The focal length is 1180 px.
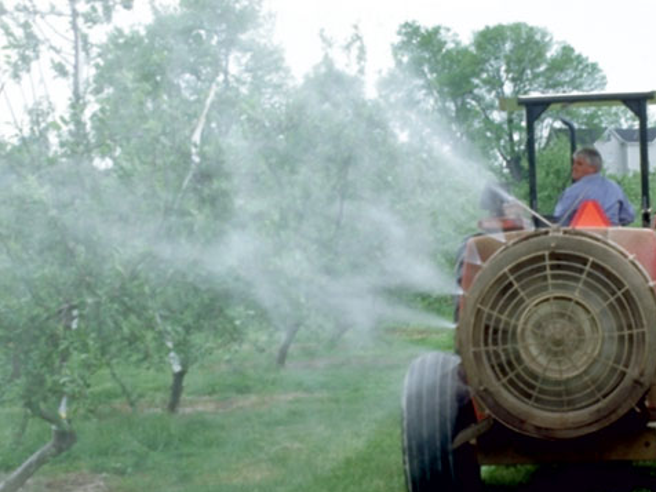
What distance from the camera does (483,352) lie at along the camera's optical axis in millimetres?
5955

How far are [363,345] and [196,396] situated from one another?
445 centimetres

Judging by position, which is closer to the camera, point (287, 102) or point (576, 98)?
point (576, 98)

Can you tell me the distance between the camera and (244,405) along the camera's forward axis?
39.9 ft

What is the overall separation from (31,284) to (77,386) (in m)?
0.78

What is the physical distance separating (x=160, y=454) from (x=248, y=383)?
4078 mm

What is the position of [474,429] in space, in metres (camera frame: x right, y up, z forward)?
(0.80, -0.99, 6.37)

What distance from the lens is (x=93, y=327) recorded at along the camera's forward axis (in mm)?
7889

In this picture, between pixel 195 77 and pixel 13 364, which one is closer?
pixel 13 364

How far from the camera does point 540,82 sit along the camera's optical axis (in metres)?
40.3

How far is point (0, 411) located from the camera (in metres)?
12.3

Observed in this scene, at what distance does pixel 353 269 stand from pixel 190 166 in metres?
5.85

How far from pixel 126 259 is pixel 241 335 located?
1.69 metres

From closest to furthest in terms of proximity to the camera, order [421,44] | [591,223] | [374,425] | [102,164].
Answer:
[591,223] → [102,164] → [374,425] → [421,44]

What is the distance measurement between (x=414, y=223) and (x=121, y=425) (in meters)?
5.52

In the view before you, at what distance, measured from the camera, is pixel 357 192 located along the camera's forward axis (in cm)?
1379

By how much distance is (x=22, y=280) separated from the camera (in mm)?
7788

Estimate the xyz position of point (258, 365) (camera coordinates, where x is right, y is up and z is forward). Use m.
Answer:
(-0.89, -1.54, 15.19)

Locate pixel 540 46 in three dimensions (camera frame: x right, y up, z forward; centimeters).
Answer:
(732, 688, 4022)

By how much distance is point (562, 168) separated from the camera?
17.1 m

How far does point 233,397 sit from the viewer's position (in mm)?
12980

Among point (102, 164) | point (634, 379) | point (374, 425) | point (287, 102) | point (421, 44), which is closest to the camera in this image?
point (634, 379)

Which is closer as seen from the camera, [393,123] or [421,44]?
[393,123]
